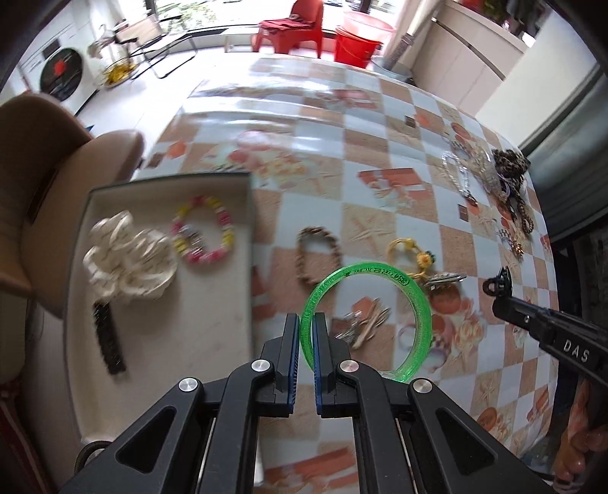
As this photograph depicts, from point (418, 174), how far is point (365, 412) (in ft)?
1.000

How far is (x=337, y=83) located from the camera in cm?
31.1

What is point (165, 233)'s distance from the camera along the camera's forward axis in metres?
0.202

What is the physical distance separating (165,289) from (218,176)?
0.387 ft

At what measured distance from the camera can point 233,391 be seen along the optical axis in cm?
6.4

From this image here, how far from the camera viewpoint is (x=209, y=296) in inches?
7.64

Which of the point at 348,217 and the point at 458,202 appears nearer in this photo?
the point at 348,217

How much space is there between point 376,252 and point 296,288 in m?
0.090

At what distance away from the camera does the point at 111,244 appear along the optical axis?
14.9 cm

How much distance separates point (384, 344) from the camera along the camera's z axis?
0.207 metres

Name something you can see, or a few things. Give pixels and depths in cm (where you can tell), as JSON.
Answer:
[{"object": "tray", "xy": [213, 179], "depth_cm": 20.4}, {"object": "cream scrunchie", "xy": [127, 258], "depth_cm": 16.2}, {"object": "green translucent bangle", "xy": [414, 289]}, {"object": "dark comb clip", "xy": [108, 342]}, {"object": "brown braided bracelet", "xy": [317, 257]}, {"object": "beige clip", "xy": [365, 323], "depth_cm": 21.0}]

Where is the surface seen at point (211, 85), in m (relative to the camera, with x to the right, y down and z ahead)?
(-0.158, -0.288, 0.283)

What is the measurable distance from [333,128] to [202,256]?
9.21 inches

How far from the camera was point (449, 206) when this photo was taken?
27.1 cm

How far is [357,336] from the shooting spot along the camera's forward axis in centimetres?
20.5

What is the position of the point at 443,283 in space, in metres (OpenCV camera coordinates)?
(0.151, 0.026, 0.229)

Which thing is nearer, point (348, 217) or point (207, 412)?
point (207, 412)

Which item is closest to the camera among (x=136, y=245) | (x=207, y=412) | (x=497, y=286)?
(x=207, y=412)
